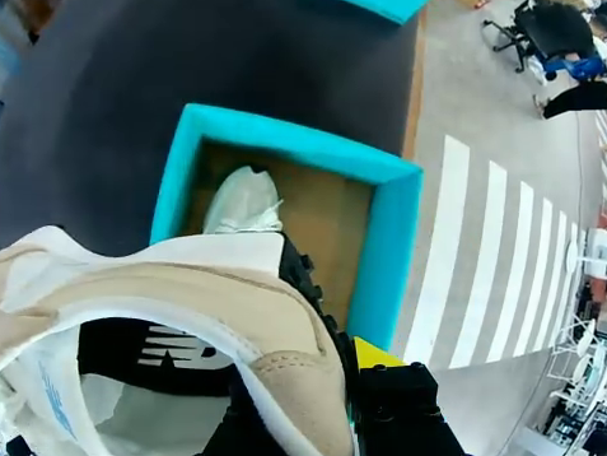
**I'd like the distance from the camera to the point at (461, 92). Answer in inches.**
~55.5 in

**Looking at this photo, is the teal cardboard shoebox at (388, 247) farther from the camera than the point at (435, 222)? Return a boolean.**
false

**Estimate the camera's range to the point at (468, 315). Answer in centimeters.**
~145.4 cm

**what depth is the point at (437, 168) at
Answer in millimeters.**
~1369 mm

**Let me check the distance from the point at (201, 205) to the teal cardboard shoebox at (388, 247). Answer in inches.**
~11.1 in

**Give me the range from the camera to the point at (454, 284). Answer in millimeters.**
~1415 mm

